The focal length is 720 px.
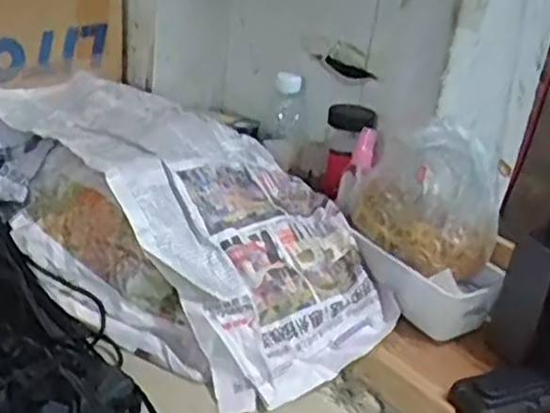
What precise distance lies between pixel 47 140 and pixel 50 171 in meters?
0.044

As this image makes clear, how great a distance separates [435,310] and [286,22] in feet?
1.325

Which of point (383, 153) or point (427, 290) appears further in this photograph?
point (383, 153)

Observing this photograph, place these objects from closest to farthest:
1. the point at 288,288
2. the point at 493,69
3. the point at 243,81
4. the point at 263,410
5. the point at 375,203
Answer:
the point at 263,410 < the point at 288,288 < the point at 375,203 < the point at 493,69 < the point at 243,81

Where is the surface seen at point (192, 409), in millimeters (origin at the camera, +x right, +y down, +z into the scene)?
(-68, 168, 594)

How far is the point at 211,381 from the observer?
0.619 metres

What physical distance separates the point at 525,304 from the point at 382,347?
5.51 inches

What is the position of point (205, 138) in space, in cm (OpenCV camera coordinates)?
(-7.1, -7.0, 73.3)

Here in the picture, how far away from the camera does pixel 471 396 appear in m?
0.620

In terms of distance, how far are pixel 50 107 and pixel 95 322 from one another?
269mm

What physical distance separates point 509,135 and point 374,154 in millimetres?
201

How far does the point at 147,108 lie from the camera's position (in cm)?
78.0

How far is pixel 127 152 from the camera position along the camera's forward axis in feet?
2.241

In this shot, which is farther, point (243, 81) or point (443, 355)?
point (243, 81)

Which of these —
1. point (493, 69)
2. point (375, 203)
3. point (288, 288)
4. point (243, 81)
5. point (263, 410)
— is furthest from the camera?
point (243, 81)

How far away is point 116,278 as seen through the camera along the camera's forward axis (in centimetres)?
66.0

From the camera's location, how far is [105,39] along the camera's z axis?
0.881 m

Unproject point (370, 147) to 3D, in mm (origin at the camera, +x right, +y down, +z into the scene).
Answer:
(103, -64, 784)

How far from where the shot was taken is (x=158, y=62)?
905 mm

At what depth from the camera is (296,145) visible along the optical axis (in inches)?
34.61

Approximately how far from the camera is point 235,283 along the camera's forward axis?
0.645 m

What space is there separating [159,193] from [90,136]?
4.84 inches

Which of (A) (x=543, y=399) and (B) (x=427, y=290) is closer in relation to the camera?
(A) (x=543, y=399)
